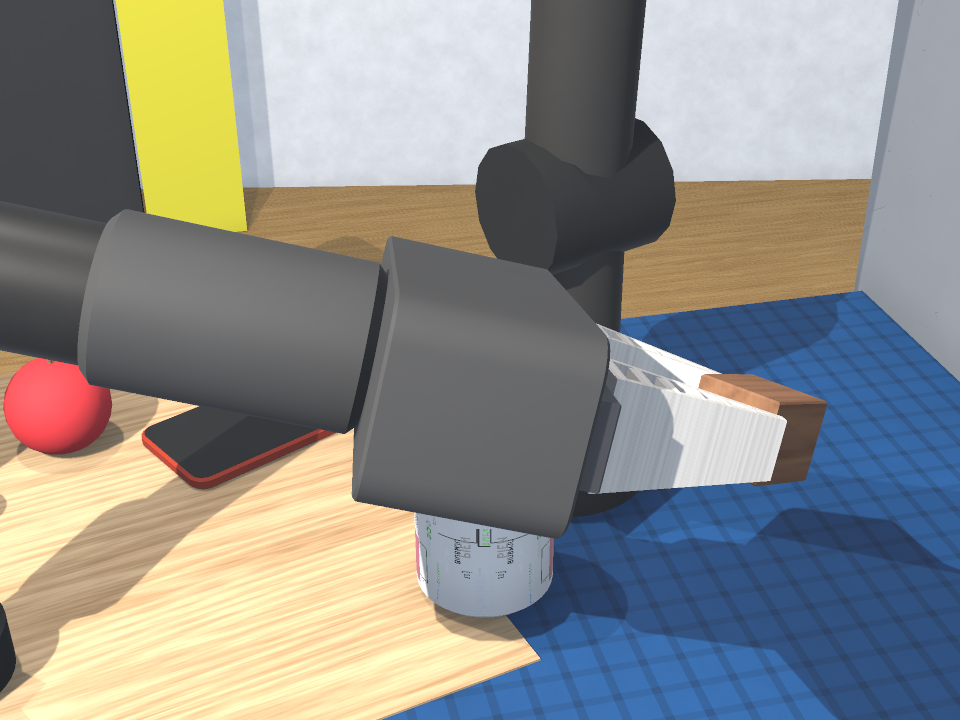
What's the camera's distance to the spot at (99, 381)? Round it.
That's 0.35m.

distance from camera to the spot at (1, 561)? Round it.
It's roughly 0.72m from the lens.

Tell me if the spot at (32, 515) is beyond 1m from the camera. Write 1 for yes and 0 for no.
0

